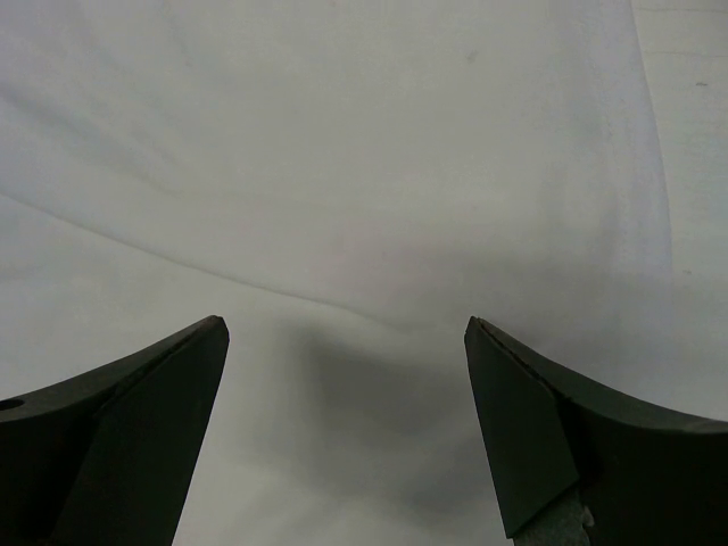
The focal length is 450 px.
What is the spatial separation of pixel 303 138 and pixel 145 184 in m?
0.08

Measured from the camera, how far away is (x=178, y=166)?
0.660ft

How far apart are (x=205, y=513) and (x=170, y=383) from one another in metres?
0.15

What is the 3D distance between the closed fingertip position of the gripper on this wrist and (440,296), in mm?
50

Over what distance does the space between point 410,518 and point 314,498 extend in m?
0.04

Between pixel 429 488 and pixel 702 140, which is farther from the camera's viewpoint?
pixel 429 488

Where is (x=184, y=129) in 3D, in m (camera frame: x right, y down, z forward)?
(-0.080, -0.067, 0.198)

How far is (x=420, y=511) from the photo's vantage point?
196 millimetres

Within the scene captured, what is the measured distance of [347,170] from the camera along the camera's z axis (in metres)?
0.18

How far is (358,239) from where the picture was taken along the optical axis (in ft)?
0.61

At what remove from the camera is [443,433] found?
188mm

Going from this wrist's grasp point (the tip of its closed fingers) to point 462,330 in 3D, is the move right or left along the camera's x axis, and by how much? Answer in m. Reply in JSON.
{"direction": "right", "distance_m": 0.046}

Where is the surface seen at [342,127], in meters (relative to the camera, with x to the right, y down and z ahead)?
(-0.009, -0.062, 0.181)

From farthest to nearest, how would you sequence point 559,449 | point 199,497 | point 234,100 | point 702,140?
1. point 199,497
2. point 234,100
3. point 702,140
4. point 559,449

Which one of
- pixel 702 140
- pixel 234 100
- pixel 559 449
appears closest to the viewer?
pixel 559 449

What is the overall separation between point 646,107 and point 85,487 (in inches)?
7.55

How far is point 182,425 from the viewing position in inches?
4.46

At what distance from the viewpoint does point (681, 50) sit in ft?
0.49

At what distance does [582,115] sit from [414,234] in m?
0.07

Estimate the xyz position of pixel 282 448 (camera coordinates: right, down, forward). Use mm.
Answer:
(-38, 79, 208)

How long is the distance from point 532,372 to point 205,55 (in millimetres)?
184

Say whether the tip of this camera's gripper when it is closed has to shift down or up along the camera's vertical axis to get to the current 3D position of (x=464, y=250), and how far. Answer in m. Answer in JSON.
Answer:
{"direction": "up", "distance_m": 0.028}

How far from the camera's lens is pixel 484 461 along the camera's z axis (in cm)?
18.5

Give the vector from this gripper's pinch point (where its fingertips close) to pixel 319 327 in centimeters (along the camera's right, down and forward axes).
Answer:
(-1.3, 0.4, 4.6)

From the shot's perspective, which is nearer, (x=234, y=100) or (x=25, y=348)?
(x=234, y=100)

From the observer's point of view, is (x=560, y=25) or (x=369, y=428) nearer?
(x=560, y=25)

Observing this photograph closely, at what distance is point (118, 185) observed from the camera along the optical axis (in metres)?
0.21
